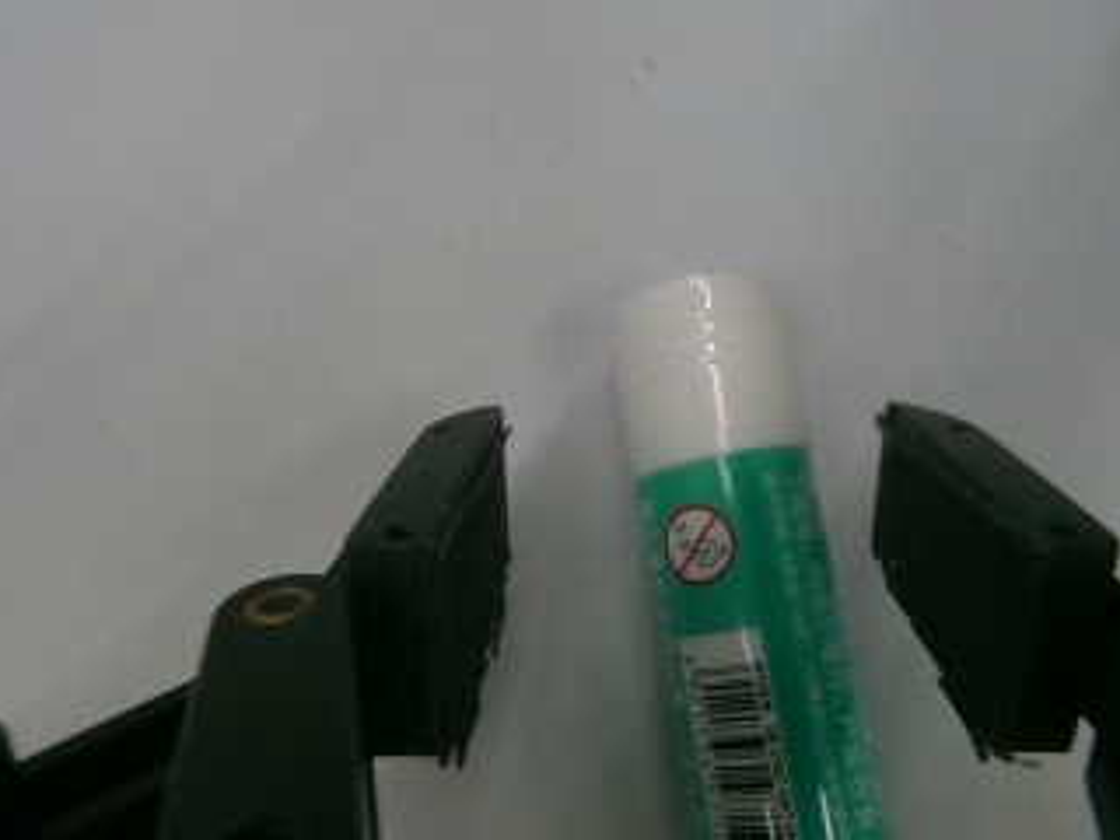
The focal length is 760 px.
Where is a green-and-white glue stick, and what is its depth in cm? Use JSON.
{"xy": [771, 726], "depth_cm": 9.1}
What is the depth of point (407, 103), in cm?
14.1
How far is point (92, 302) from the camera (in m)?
0.13
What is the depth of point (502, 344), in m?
0.13
